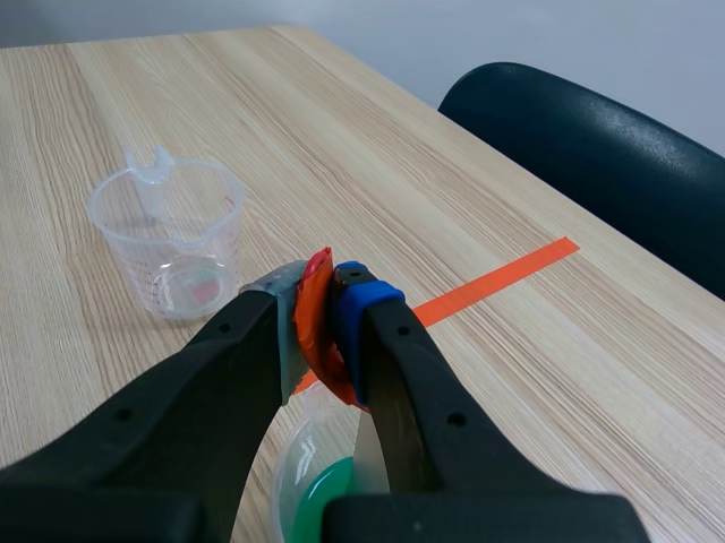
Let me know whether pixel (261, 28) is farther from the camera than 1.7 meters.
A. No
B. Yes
A.
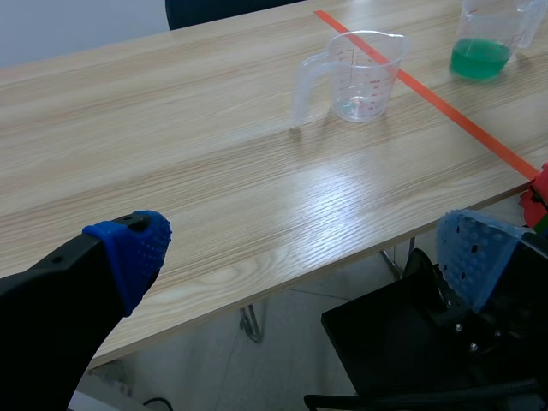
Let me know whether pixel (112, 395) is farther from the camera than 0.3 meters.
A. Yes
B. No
A.
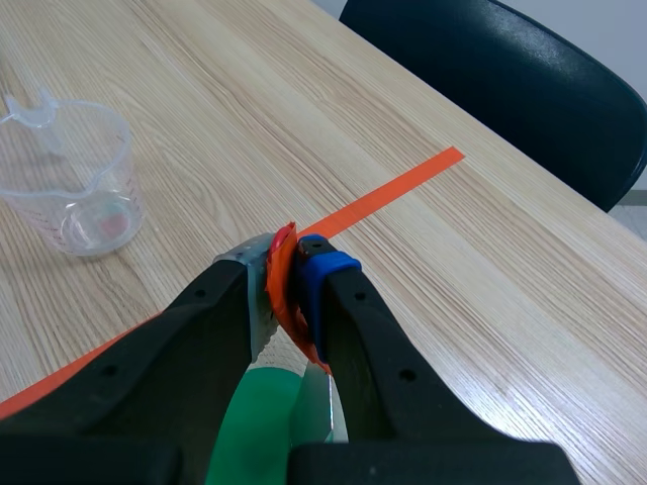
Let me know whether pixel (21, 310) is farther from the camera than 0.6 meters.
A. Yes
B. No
B.
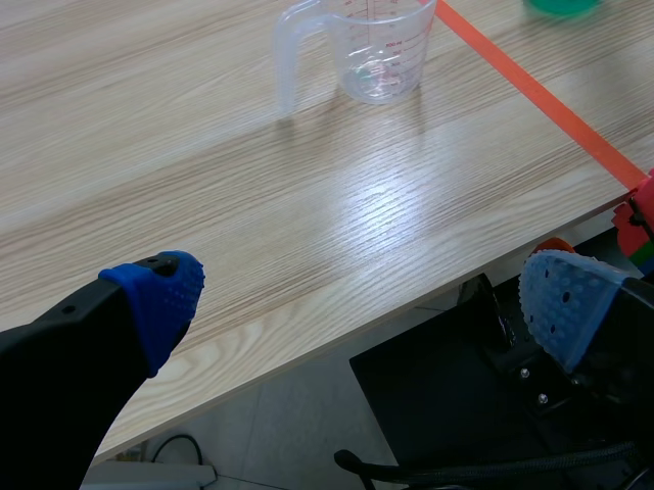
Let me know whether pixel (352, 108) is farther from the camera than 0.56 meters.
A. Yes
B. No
B.
